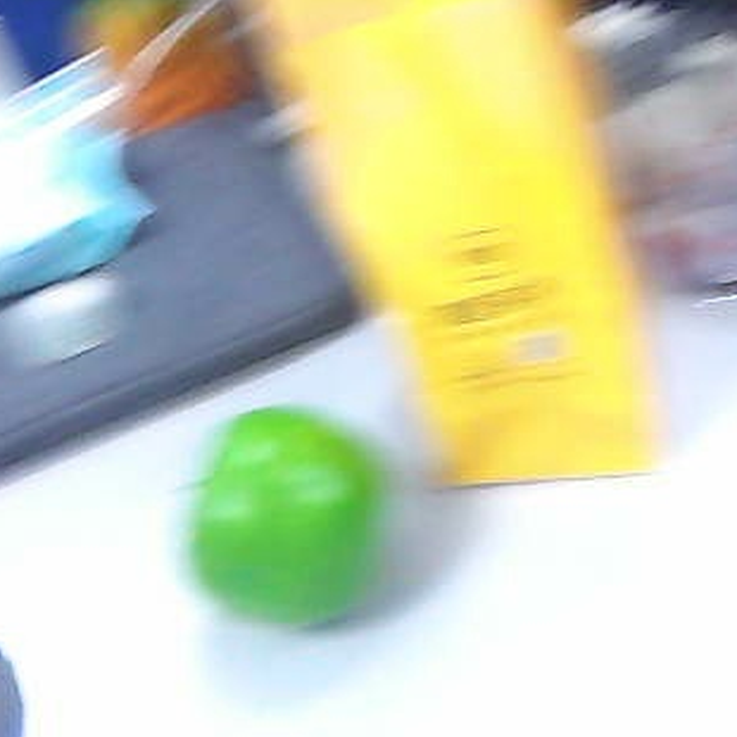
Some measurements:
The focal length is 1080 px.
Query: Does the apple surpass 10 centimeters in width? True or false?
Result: False
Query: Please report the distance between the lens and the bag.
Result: About 35.9 centimeters
